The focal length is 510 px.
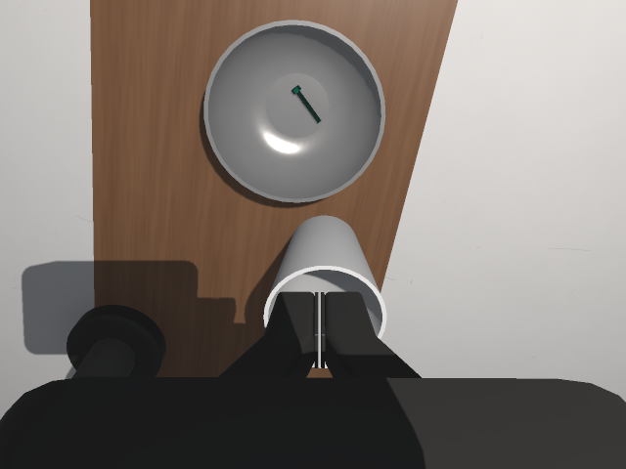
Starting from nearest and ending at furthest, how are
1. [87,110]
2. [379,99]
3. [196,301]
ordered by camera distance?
[379,99] → [87,110] → [196,301]

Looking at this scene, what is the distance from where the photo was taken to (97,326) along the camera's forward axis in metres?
0.470

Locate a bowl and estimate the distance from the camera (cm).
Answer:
(280, 122), 40.3 cm

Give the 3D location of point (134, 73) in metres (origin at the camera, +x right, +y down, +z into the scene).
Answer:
(-0.138, -0.124, 0.393)

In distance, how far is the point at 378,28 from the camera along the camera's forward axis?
37.7cm

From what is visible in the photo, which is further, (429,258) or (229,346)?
(229,346)

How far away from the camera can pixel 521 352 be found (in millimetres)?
500

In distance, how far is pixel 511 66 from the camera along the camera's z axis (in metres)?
0.387

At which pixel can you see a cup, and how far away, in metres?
(328, 252), 0.355 metres

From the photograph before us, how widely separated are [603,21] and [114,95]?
14.64 inches

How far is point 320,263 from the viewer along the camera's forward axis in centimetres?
33.7

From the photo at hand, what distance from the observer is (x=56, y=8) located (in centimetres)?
37.4

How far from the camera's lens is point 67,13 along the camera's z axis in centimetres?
37.6

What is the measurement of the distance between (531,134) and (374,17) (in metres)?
0.156

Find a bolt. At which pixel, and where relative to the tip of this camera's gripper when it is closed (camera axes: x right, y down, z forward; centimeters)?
[305,103], offset (-0.7, -12.0, 26.1)

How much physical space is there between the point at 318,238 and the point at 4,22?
0.283 metres

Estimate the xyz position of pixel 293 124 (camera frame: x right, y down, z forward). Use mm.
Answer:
(-15, -87, 404)

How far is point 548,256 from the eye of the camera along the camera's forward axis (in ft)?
1.492

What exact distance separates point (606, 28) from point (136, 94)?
1.173 feet

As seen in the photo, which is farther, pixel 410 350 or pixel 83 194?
pixel 410 350
